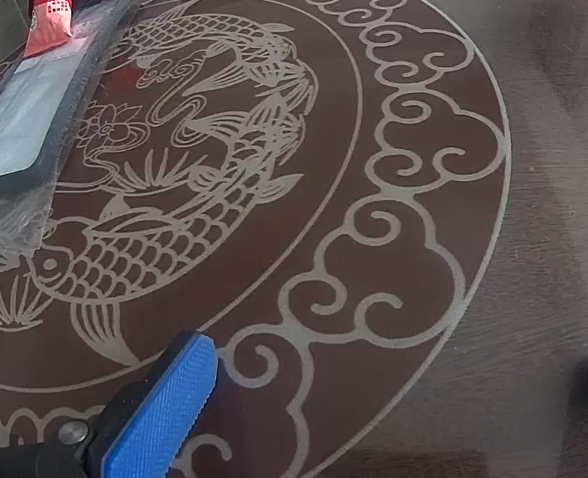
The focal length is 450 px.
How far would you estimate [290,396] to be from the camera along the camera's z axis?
116 millimetres

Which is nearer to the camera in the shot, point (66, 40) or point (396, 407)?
point (396, 407)

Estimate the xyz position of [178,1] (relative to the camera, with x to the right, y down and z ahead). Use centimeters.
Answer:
(-8.3, -14.9, 25.6)

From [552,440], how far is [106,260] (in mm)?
152

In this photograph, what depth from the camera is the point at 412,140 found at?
15.5 cm

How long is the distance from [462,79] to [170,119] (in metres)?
0.126

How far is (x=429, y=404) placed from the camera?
4.20 inches

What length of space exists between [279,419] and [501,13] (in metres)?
0.214

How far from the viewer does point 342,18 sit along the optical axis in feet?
0.683

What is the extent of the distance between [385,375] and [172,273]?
75mm

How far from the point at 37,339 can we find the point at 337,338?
0.109m

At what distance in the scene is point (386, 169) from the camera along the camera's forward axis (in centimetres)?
15.0

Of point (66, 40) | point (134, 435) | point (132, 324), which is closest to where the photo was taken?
point (134, 435)

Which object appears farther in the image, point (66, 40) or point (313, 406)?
point (66, 40)

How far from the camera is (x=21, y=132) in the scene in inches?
7.65

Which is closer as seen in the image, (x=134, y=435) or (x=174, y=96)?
(x=134, y=435)

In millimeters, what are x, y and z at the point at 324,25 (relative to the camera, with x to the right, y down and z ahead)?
(12, -106, 207)

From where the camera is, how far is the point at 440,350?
114mm

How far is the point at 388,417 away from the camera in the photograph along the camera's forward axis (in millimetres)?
108

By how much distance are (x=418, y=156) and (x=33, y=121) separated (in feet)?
0.613

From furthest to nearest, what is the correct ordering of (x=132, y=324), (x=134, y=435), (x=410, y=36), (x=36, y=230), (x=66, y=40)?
1. (x=66, y=40)
2. (x=410, y=36)
3. (x=36, y=230)
4. (x=132, y=324)
5. (x=134, y=435)

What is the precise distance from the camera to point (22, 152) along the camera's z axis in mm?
185

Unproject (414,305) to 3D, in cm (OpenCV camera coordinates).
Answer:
(3.3, 1.9, 12.2)
